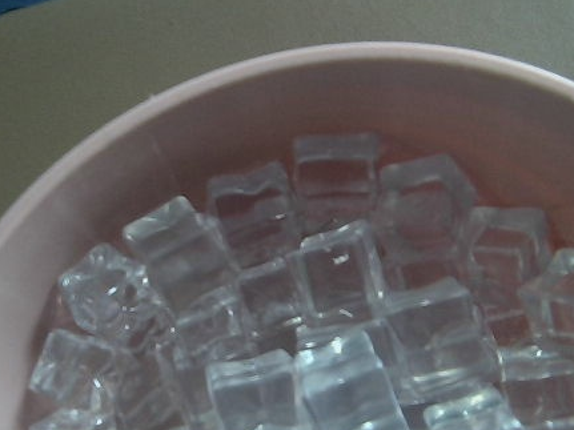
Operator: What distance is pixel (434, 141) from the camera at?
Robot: 6.6 in
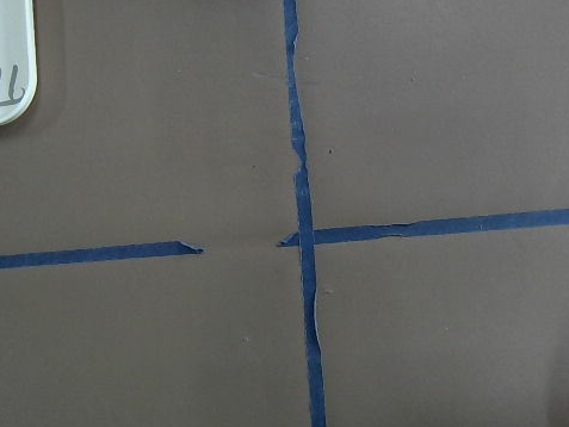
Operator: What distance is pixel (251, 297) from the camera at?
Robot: 15.1 in
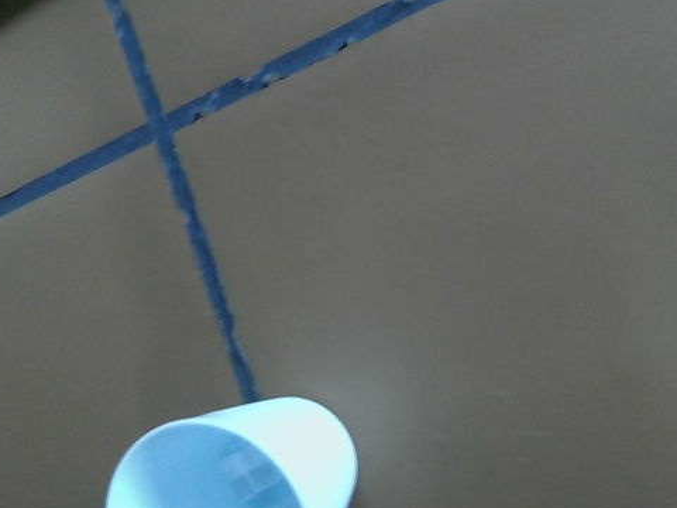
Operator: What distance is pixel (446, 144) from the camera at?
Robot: 10.6 in
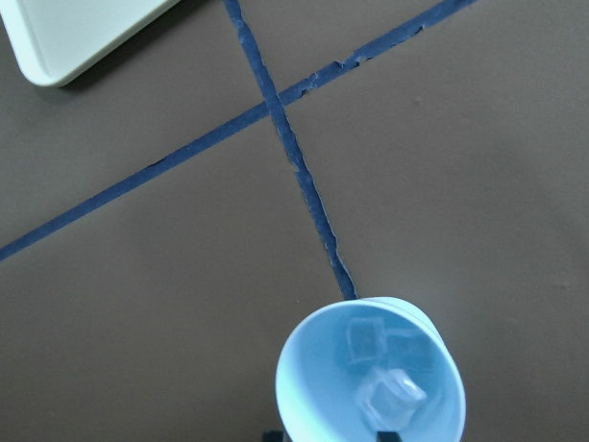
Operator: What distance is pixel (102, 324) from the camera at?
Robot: 13.1 in
